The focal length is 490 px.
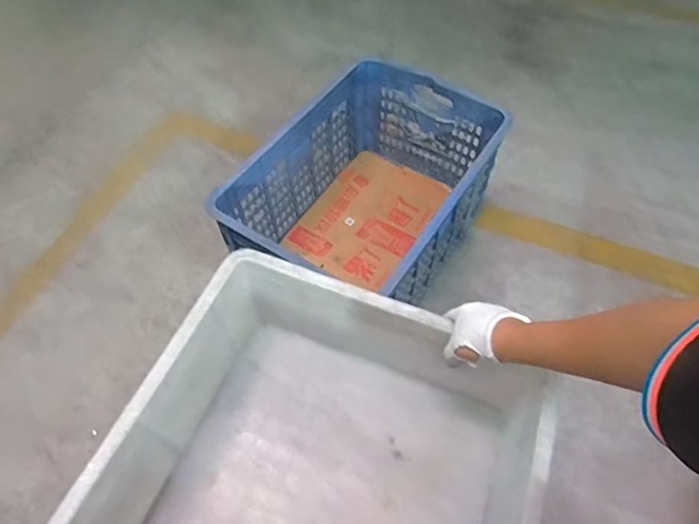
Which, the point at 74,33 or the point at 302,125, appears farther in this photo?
the point at 74,33

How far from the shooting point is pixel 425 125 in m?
1.38

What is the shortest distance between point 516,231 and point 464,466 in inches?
34.36

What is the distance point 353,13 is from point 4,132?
1369 mm

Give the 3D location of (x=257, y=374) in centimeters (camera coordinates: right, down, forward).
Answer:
(-14.3, 17.4, 76.8)

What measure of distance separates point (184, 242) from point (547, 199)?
3.487 ft

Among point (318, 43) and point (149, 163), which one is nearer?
point (149, 163)

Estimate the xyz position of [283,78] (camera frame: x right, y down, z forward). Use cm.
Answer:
(-23.6, -65.8, 177.1)

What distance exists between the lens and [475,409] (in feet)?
2.40

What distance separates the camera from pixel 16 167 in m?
1.57

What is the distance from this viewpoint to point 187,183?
1.47 metres

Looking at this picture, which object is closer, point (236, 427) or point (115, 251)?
point (236, 427)

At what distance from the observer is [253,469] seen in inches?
26.81

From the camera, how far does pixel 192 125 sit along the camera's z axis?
65.99 inches

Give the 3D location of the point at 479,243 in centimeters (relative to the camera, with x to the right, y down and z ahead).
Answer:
(35.4, -5.2, 134.6)

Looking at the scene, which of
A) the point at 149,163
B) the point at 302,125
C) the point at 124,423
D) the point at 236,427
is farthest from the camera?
the point at 149,163

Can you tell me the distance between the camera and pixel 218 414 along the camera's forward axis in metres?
0.73

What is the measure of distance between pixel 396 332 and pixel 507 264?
2.458ft

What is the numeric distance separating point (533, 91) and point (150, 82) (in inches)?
54.70

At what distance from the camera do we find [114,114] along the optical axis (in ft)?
5.67

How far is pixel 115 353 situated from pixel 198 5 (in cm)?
148.2

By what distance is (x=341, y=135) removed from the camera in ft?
4.61

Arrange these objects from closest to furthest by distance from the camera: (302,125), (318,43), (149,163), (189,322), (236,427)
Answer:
(189,322)
(236,427)
(302,125)
(149,163)
(318,43)
